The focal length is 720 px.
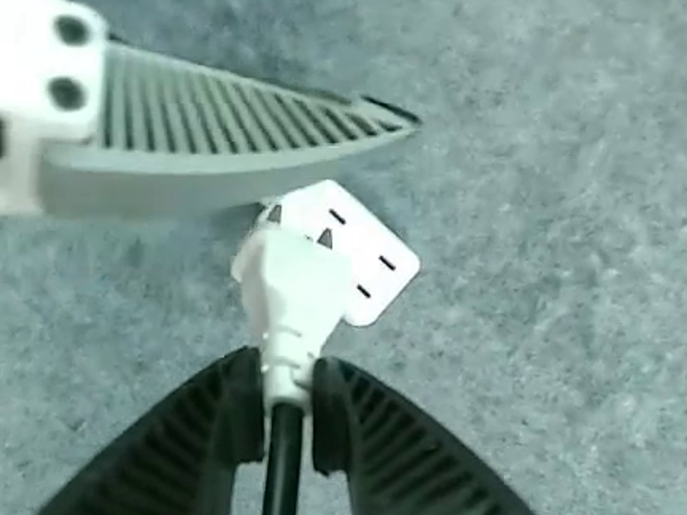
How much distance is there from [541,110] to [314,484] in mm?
153

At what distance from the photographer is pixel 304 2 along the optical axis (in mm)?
252

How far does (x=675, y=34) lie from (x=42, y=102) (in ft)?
0.795

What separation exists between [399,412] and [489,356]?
0.143m

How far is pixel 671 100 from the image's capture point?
0.863 ft

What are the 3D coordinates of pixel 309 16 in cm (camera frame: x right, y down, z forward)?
(-1.2, -8.6, 25.2)

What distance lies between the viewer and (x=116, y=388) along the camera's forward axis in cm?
23.6

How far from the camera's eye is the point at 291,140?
5.00 inches

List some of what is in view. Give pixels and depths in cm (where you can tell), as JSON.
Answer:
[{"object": "black cord", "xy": [277, 504]}, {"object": "white two-prong plug", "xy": [287, 296], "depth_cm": 13.3}, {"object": "mat", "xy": [643, 167], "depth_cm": 26.0}, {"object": "white slotted outlet socket", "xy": [361, 267]}]

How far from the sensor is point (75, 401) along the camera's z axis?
0.234 meters

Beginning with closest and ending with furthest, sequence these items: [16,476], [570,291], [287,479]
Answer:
[287,479] → [16,476] → [570,291]

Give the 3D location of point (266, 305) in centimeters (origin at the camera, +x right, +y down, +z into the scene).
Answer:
(-1.4, 0.9, 13.3)

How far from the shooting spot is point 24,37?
0.101 meters

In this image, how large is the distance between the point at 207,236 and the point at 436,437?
154 millimetres

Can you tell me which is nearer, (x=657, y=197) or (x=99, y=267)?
(x=99, y=267)

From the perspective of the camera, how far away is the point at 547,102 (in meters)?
0.258

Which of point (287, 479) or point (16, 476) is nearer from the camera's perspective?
point (287, 479)

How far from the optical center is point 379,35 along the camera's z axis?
0.254 m
